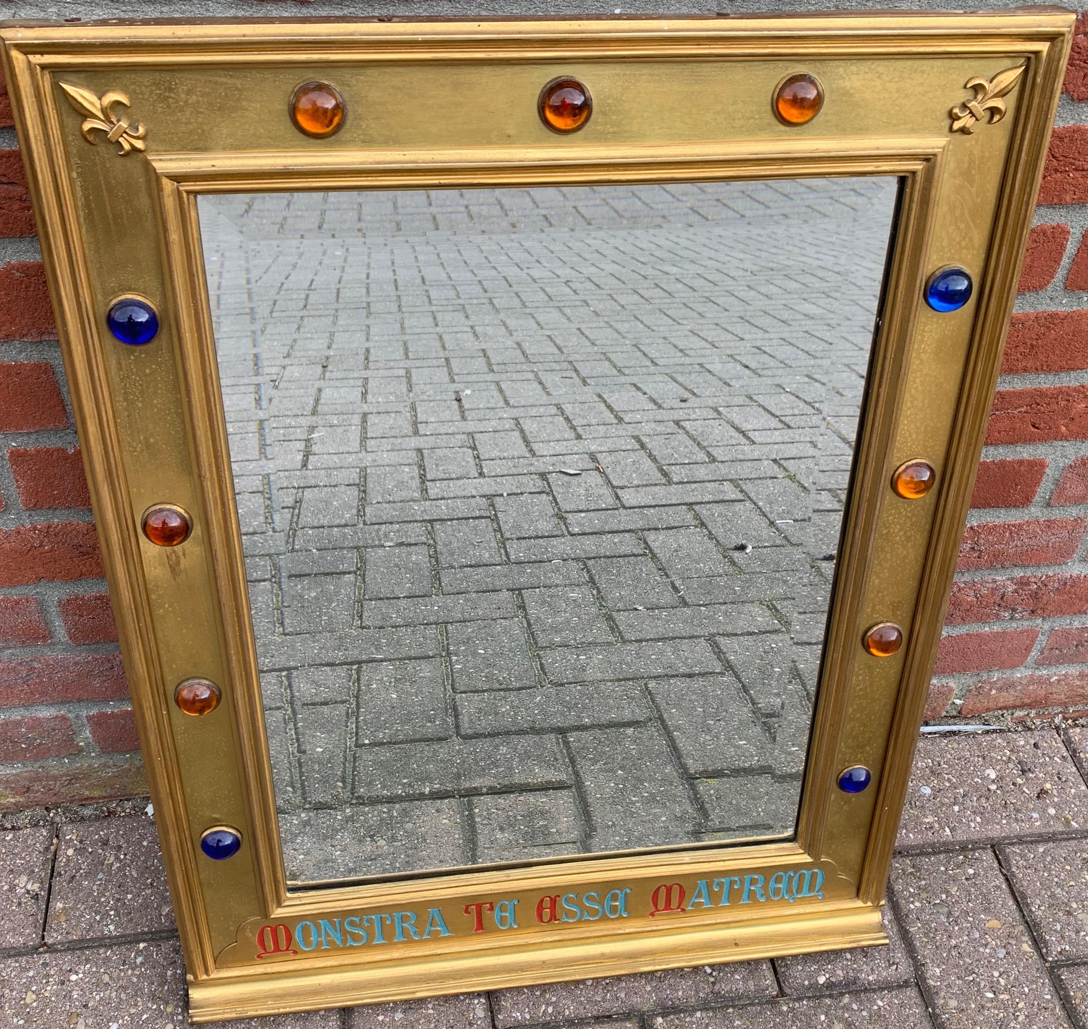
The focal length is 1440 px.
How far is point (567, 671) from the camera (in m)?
1.131
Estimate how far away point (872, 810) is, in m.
1.118
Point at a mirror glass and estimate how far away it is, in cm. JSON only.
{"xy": [542, 504], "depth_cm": 110.1}
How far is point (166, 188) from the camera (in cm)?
85.2
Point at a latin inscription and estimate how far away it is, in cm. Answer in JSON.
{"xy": [533, 912], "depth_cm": 111.9}
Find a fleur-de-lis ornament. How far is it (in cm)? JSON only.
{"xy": [106, 117], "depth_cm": 83.5}
